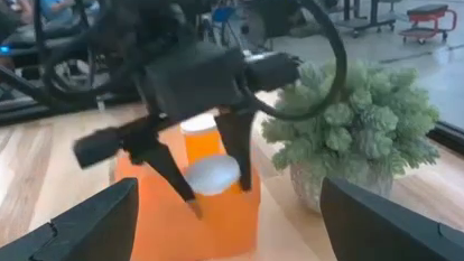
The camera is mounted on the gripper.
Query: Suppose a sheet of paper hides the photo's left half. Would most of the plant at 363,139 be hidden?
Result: no
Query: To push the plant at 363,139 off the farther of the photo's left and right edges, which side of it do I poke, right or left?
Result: right
